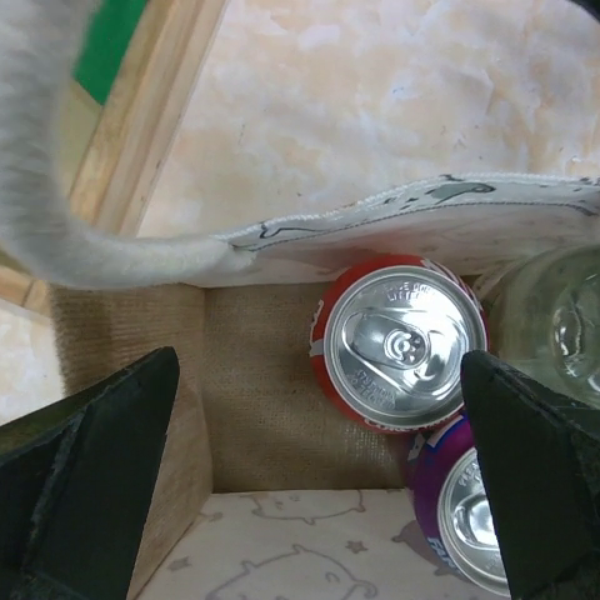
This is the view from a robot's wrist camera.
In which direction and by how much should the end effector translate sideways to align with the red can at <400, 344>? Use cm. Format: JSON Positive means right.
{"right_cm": 2.7}

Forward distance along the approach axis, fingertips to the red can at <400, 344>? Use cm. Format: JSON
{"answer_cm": 1.2}

